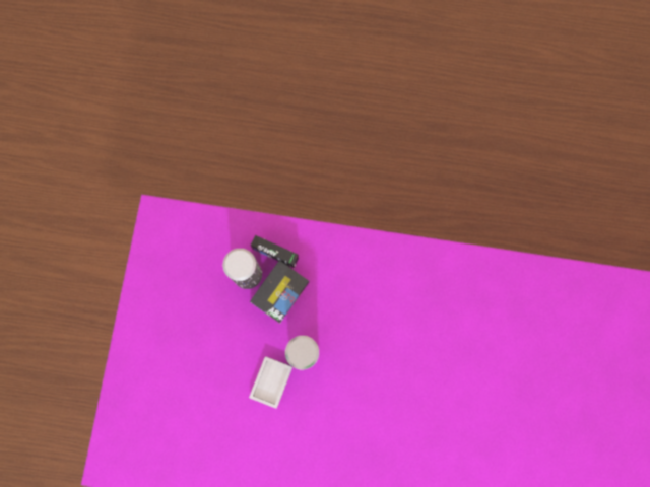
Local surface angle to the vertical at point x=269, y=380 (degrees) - 90 deg
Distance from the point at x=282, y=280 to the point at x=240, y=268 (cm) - 12.1 cm
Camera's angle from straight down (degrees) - 10 deg
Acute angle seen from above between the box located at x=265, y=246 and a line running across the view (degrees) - 24 deg
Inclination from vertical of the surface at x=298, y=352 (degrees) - 90 deg
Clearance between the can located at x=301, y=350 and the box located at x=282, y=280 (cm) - 4.2 cm
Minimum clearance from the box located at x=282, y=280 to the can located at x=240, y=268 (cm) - 0.9 cm
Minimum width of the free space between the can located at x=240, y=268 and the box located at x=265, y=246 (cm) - 1.9 cm
